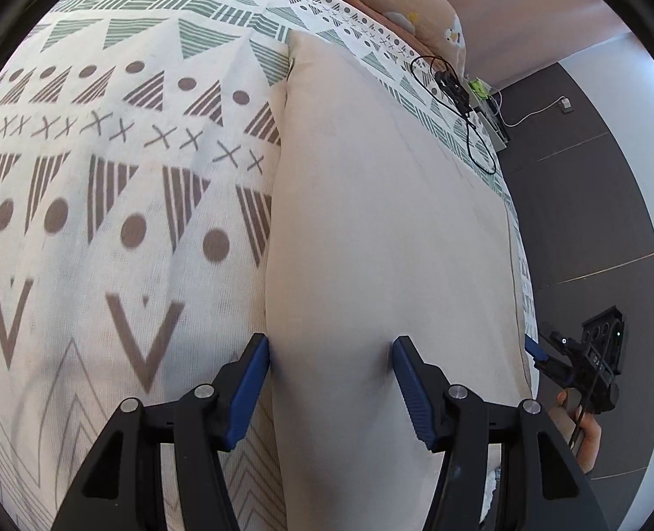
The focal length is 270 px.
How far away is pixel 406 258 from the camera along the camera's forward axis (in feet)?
0.488

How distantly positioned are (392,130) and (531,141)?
5.046ft

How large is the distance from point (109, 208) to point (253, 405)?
10.3 cm

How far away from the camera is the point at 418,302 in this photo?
145 mm

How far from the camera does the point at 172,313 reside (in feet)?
0.326

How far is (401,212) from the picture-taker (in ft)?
0.524

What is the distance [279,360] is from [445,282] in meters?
0.121

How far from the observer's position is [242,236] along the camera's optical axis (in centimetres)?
13.0

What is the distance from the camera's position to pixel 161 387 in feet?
0.285

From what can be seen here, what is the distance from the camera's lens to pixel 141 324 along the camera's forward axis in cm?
8.8

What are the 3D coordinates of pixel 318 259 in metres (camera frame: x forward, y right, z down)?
(0.118, -0.004, -0.002)

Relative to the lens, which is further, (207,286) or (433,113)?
(433,113)

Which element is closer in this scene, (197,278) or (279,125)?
(197,278)

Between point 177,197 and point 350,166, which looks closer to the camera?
point 177,197

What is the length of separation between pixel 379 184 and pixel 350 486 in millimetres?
162

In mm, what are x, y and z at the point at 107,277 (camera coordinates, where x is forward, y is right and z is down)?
(82, -89, 4)

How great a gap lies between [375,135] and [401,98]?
0.232m

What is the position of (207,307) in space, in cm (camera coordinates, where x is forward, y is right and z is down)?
(11.0, -5.3, 1.9)

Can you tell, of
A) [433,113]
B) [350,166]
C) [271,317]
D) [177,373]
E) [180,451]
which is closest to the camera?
[180,451]

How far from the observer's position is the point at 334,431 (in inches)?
3.78

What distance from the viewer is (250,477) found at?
3.78 inches

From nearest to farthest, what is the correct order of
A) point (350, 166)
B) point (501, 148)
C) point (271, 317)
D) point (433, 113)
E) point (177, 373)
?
point (177, 373) → point (271, 317) → point (350, 166) → point (433, 113) → point (501, 148)

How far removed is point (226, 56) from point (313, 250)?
0.608 feet
